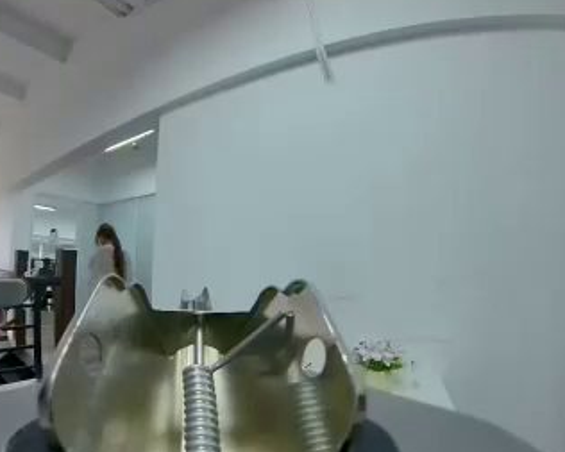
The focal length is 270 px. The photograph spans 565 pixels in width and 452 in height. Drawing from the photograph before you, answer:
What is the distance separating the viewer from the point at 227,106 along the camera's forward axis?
4.519ft

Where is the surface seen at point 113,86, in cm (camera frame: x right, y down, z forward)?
(-128.5, -115.1, 171.9)

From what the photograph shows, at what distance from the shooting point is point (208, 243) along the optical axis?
129.8 centimetres

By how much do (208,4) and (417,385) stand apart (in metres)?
2.326

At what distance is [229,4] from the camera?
1.419 m

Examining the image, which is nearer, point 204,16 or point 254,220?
point 254,220

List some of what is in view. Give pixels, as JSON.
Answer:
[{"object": "shiny sprung metal clip", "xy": [199, 374]}]

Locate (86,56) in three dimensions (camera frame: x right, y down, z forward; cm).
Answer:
(-189.7, -181.7, 200.9)

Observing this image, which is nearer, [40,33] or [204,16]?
[204,16]

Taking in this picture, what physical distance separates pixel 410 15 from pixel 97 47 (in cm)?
266.1

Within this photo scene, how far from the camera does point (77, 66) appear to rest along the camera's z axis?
2.048 meters

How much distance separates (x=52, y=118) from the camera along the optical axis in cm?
209.6

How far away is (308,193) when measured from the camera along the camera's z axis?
1.173 m

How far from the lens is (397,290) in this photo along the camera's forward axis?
100.7 centimetres

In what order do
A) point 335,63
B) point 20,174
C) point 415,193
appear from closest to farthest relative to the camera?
point 415,193 → point 335,63 → point 20,174

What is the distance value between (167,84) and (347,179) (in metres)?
1.264

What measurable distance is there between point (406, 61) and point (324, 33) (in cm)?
40.5

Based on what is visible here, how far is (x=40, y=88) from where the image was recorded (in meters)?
2.425
